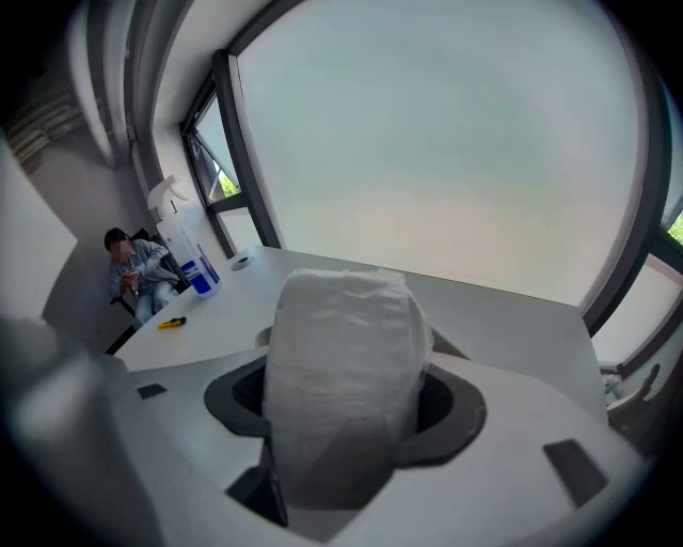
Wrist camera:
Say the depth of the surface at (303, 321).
I'd estimate 7.9 cm.

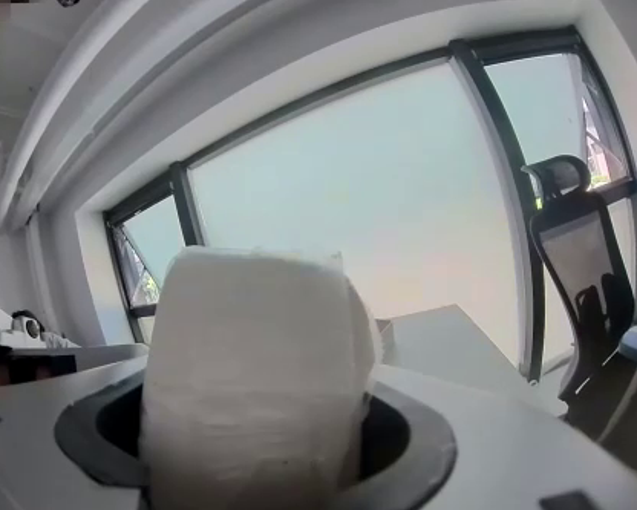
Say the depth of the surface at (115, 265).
I'd estimate 137.1 cm.

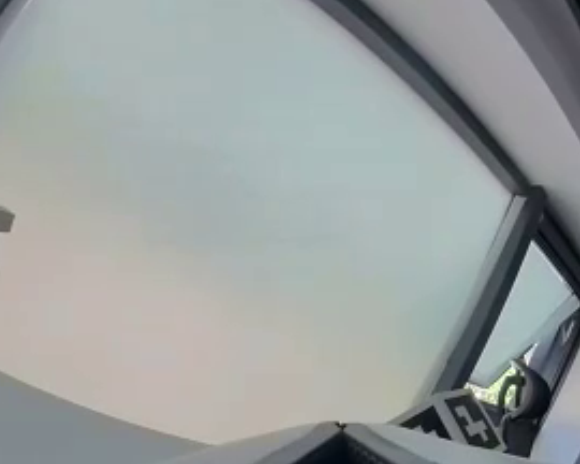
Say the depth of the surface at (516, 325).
I'd estimate 130.1 cm.

